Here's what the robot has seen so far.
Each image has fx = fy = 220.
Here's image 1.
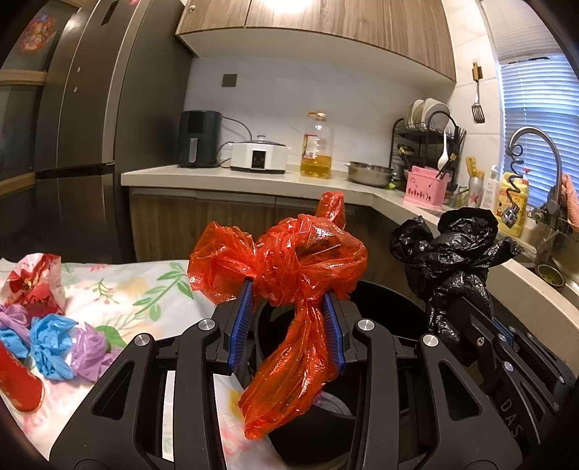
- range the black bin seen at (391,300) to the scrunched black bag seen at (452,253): 196 mm.
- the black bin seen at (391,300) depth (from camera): 291 mm.
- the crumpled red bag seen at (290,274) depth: 107 mm.
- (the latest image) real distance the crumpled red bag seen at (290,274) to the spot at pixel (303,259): 11 mm.
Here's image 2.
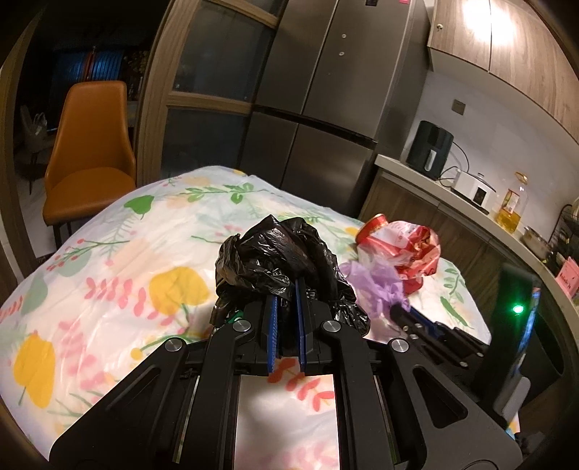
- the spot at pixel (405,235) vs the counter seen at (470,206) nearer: The spot at pixel (405,235).
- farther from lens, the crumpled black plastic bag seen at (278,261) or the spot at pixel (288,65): The spot at pixel (288,65).
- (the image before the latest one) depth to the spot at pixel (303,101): 1141 mm.
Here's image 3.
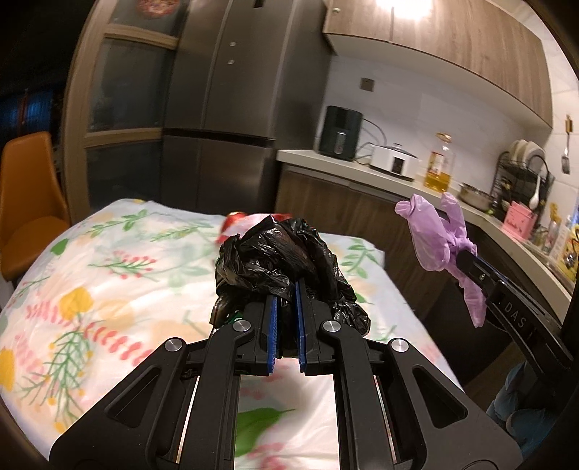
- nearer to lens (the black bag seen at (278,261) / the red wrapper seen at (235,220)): The black bag.
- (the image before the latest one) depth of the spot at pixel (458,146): 1002 mm.
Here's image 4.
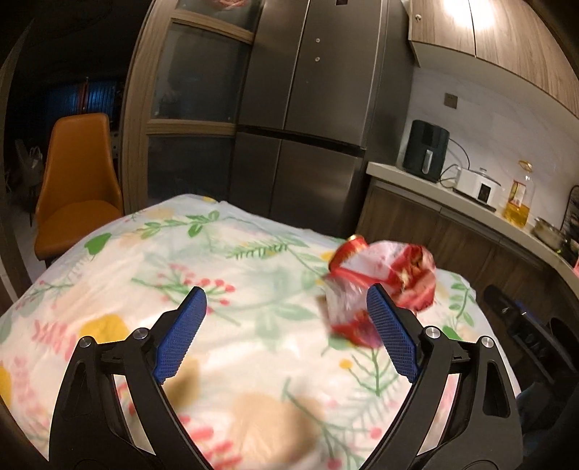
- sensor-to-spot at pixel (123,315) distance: 167 mm.
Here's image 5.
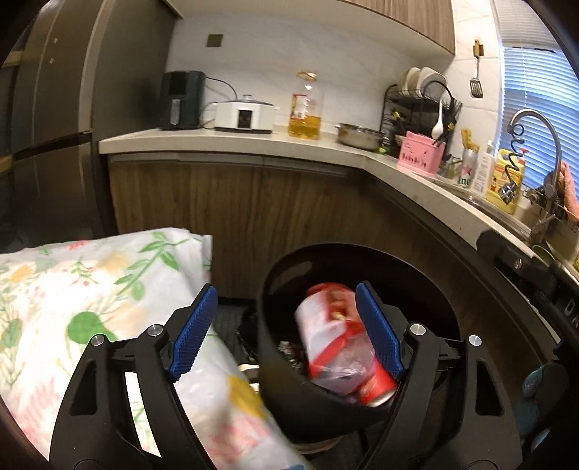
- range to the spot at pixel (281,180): 732 mm.
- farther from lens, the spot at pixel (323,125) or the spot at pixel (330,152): The spot at pixel (323,125).
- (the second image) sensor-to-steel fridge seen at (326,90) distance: 811 mm.
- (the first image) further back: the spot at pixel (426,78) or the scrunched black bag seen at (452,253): The spot at pixel (426,78).
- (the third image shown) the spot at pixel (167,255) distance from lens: 353 mm.
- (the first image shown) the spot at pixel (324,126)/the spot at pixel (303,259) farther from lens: The spot at pixel (324,126).
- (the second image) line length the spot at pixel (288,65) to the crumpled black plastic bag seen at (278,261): 1142 mm.
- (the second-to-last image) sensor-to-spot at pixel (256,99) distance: 960 mm.
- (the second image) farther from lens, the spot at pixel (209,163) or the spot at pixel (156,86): The spot at pixel (209,163).
